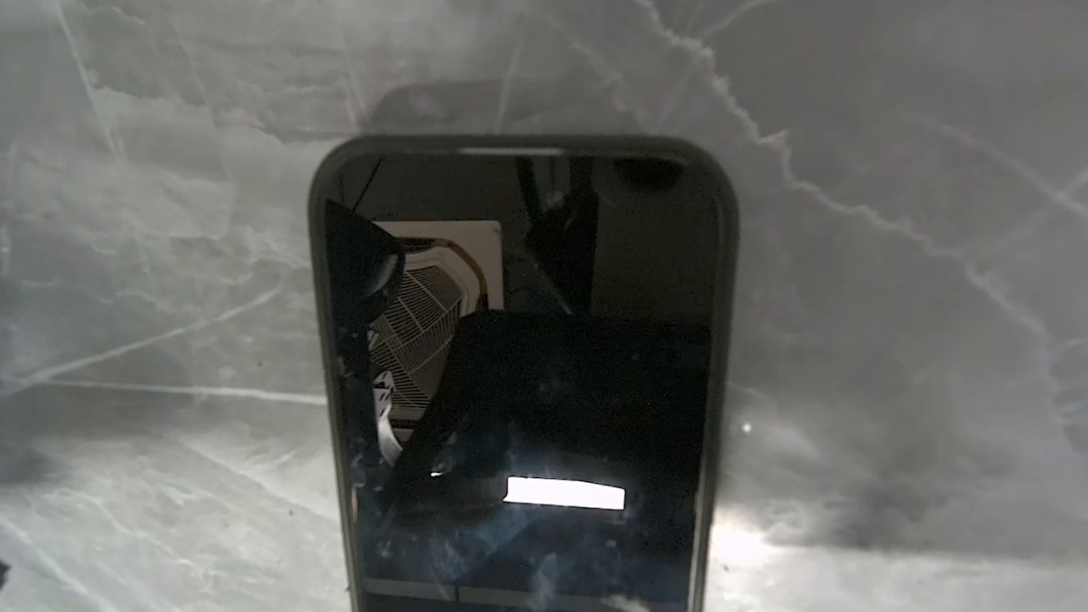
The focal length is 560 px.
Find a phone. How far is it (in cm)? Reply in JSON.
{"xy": [524, 271], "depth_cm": 10.5}
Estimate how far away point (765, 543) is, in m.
0.113
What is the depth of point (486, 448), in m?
0.113
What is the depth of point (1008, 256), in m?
0.092
